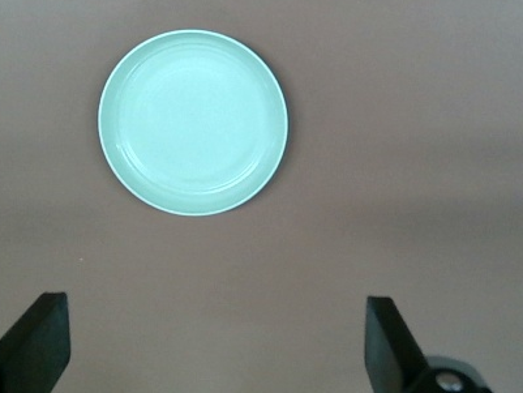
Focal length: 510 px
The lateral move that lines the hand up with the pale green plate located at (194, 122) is 51 millimeters to the left.
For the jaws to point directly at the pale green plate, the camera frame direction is up.
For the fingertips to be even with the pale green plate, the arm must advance 390 millimeters.
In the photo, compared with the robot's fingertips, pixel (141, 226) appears higher.
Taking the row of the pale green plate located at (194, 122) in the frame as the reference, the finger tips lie below it.
